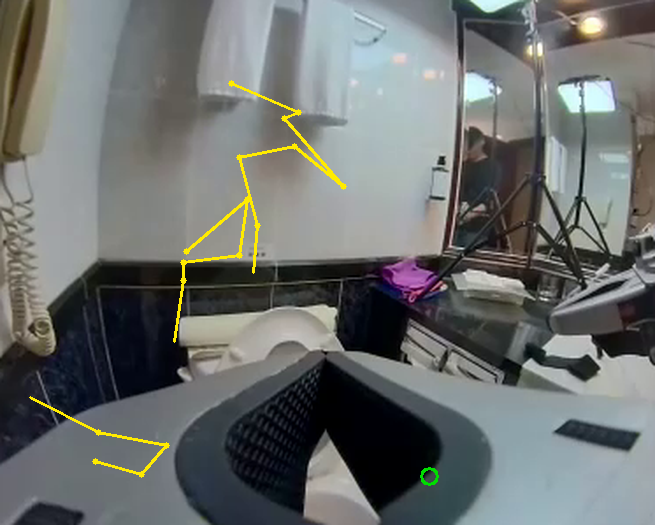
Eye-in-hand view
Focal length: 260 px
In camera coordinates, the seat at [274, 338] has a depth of 591 millimetres.
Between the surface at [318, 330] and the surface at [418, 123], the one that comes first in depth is the surface at [318, 330].
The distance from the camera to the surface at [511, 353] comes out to 537 millimetres.
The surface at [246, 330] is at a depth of 552 millimetres.
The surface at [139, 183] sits 526 millimetres from the camera.
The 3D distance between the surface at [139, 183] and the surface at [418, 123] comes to 902 millimetres.
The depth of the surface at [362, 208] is 830 millimetres.
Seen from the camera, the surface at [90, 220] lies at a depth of 465 millimetres.
